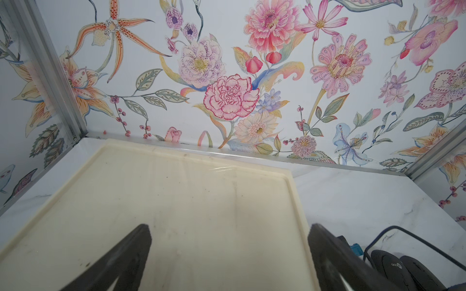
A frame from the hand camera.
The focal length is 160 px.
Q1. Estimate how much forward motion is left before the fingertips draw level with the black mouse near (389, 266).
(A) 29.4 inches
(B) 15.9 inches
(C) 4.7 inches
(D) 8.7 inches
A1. C

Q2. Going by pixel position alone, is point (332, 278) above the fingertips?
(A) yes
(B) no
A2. B

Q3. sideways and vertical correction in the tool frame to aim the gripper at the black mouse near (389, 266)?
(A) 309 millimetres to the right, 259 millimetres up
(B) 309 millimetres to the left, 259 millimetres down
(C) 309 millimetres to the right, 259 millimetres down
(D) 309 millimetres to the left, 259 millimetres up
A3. C

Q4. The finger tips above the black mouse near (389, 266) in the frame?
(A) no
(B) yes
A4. B

